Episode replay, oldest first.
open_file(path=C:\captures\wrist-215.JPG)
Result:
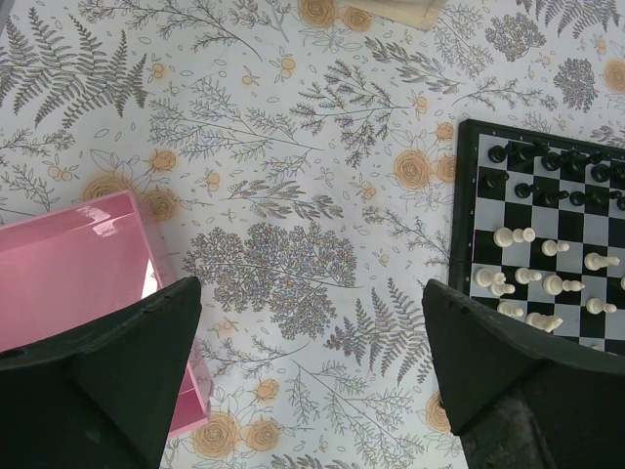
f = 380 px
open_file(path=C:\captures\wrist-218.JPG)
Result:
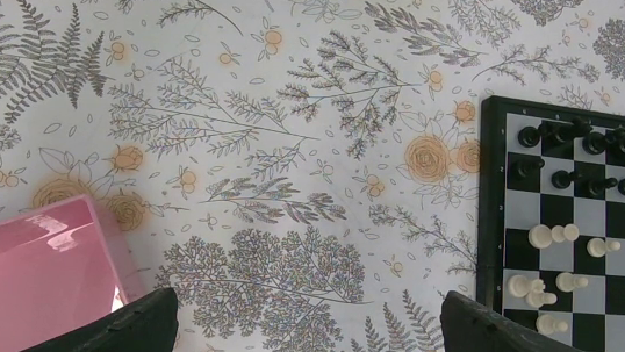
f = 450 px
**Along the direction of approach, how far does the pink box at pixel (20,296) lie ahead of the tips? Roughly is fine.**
9 cm

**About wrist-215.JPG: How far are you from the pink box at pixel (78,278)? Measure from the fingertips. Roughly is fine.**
25 cm

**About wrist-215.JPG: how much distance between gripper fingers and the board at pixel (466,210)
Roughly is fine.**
27 cm

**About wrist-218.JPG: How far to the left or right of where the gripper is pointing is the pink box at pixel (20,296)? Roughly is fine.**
20 cm to the left

